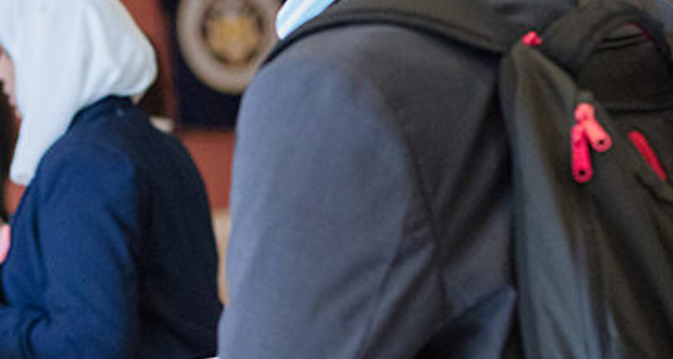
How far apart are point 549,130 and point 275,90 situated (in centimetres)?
20

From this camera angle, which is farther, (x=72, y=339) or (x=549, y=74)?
(x=72, y=339)

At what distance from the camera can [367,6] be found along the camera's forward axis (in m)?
1.15

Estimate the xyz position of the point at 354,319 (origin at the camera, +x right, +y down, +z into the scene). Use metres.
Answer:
(0.01, 0.10, 1.11)

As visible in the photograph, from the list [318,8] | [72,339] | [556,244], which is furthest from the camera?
[72,339]

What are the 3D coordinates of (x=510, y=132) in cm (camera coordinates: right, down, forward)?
(13, -3, 113)

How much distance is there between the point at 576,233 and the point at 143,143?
1.82 metres

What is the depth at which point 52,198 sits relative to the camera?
9.00ft

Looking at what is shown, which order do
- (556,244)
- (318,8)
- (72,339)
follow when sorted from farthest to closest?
(72,339)
(318,8)
(556,244)

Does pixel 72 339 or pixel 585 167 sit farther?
pixel 72 339

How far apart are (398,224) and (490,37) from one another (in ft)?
0.53

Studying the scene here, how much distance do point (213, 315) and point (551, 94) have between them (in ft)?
5.96

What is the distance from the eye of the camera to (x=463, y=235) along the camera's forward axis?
113 centimetres

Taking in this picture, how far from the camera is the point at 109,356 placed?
8.69 ft

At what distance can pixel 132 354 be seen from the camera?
8.84ft

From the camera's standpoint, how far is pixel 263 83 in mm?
1149

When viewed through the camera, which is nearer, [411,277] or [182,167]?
[411,277]

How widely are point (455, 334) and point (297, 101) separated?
0.21 m

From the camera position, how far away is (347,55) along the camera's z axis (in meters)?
1.12

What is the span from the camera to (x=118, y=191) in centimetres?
269

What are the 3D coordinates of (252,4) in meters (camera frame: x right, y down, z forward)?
(-0.59, -1.23, 10.66)

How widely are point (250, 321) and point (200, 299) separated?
5.56ft

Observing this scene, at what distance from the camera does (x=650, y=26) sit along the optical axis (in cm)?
120
